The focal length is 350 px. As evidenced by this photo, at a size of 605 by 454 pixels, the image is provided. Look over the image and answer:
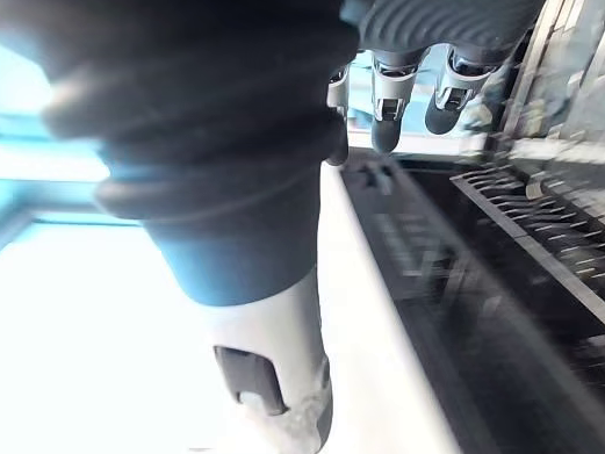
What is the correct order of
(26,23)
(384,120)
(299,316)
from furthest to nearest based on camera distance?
(384,120), (299,316), (26,23)

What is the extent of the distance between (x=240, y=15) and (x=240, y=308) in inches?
1.79

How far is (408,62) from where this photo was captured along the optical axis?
0.145 metres

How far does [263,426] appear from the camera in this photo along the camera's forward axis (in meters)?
0.075

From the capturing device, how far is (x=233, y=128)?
51mm

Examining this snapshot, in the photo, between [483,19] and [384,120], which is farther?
[384,120]

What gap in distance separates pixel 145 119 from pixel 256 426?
0.064 meters

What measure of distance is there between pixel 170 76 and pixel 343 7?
0.031 metres

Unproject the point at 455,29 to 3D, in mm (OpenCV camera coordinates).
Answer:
(34, -44, 80)

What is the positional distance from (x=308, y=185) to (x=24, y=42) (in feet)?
0.138

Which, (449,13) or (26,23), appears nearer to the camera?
(26,23)

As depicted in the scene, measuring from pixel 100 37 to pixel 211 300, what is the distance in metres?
0.042

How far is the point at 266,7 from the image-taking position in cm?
5.0

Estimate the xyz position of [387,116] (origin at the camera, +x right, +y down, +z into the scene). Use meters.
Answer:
(0.047, -0.060, 0.197)

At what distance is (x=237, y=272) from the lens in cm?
6.0

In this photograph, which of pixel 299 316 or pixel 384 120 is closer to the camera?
pixel 299 316

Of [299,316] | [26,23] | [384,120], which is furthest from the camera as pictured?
[384,120]

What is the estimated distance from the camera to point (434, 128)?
0.644 ft

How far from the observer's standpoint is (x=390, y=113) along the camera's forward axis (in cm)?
19.4

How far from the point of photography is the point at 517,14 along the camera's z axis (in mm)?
76

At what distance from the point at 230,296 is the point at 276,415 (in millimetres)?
32

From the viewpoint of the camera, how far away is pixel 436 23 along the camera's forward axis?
0.259 feet

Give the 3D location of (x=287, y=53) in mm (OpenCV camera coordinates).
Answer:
(-2, -25, 52)
